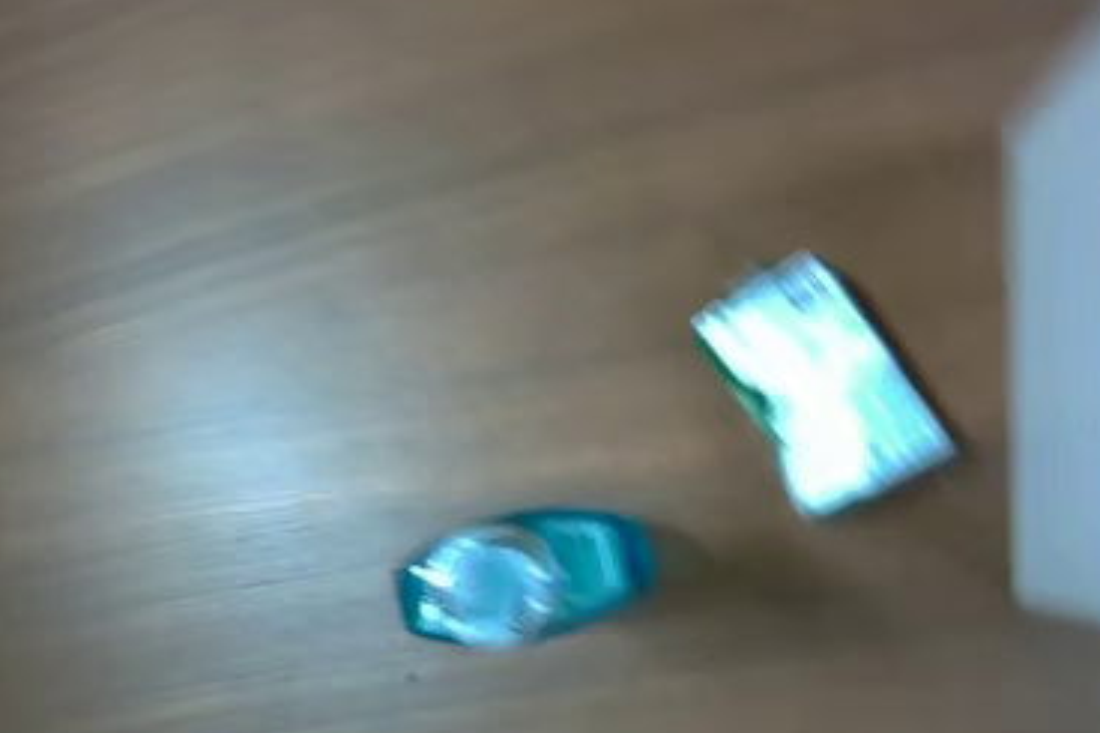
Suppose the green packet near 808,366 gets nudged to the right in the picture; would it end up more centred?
No

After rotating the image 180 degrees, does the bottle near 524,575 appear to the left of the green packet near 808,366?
No

